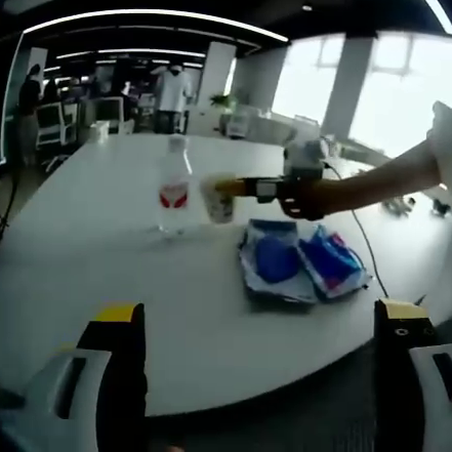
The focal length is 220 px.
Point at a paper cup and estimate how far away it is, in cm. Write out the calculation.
Pixel: (218, 203)
Endpoints: (217, 174), (217, 222)
Apparent span = 222 − 174 = 48 px
Real span ≈ 8.7 cm
Distance from the camera = focal length × real span ÷ apparent span = 220 × 8.7 ÷ 48 = 39.9 cm
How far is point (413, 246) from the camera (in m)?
0.559
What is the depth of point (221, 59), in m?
4.567
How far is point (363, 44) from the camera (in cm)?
218.6
